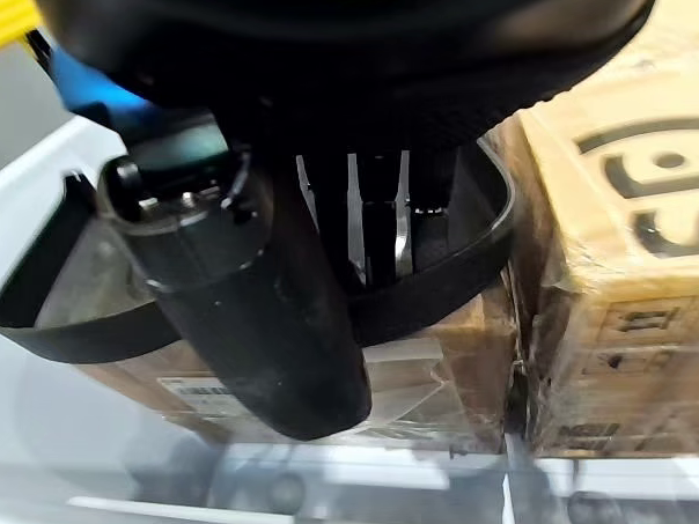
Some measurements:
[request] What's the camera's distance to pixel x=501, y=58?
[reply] Around 5 cm.
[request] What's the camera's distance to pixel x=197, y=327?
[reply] Around 6 cm.
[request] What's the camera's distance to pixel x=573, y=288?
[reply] Around 11 cm.
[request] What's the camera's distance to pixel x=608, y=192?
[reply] Around 12 cm.
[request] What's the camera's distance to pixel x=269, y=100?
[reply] Around 5 cm.
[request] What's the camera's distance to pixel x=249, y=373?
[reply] Around 7 cm.
